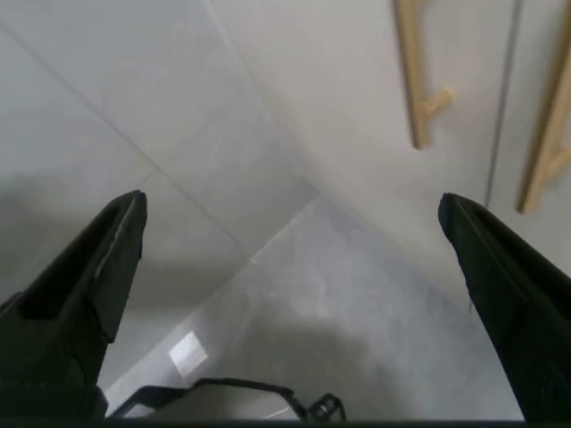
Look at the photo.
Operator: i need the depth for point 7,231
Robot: 57 cm
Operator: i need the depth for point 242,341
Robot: 91 cm
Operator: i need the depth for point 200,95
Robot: 60 cm
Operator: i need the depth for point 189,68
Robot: 56 cm
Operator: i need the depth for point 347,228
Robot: 91 cm
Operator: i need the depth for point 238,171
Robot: 75 cm
